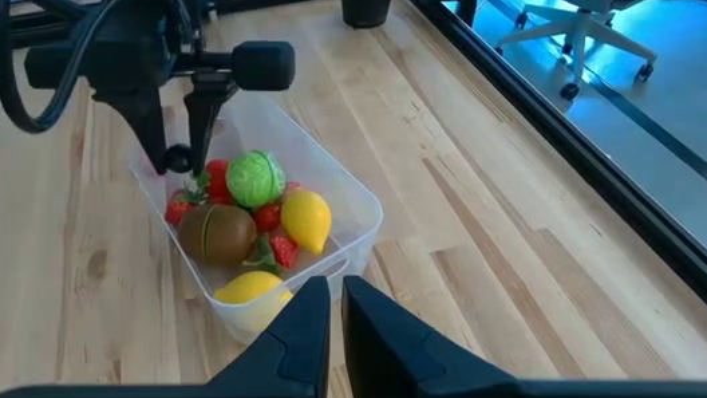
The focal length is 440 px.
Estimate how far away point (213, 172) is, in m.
0.402
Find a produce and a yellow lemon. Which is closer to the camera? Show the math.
Produce: at (255, 173), depth ≈ 36.9 cm
Yellow lemon: at (305, 212), depth ≈ 32.9 cm
Compare the depths: 32.9 < 36.9
Closer: yellow lemon
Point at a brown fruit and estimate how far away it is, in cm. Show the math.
Location: (216, 227)
Edges: (178, 235), (256, 235)
Apparent size = 256 - 178 = 78 px
Physical size ≈ 6.6 cm
Distance from the camera = focal length * physical size / apparent size = 440 * 6.6 / 78 = 37.2 cm
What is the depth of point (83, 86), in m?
0.579
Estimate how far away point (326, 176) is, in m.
0.369
